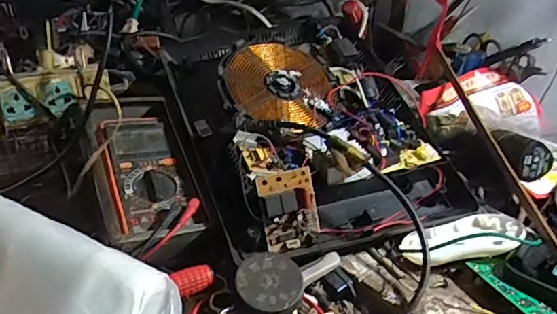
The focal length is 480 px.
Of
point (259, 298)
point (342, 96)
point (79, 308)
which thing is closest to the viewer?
point (79, 308)

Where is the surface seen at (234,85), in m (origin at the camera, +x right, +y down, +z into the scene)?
(-0.054, -0.088, 0.584)

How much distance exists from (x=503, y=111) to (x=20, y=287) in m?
0.776

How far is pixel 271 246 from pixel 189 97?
25.5 cm

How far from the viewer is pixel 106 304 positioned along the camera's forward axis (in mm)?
290

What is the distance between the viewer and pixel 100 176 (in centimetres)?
47.6

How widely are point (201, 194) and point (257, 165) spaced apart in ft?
0.219

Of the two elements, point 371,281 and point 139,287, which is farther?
point 371,281

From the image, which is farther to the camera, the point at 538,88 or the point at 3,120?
the point at 538,88

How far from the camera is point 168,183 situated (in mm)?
516

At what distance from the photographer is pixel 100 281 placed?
29.4cm

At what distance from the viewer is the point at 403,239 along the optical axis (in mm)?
508

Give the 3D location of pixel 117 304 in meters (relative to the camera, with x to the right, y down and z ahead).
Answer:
(-0.098, 0.090, 0.290)

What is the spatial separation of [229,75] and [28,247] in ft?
1.106

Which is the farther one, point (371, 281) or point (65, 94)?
point (65, 94)

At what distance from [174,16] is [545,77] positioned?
0.707 m

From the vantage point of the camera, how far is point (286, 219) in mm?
477

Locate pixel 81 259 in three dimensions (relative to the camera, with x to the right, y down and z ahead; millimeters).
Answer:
(-123, 65, 300)

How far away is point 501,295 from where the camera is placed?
0.432 m

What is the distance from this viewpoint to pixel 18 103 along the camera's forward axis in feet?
1.716

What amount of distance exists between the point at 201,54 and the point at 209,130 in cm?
14.7

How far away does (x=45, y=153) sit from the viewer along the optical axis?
1.947ft

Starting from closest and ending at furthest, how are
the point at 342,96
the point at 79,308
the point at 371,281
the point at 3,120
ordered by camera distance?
the point at 79,308, the point at 371,281, the point at 3,120, the point at 342,96
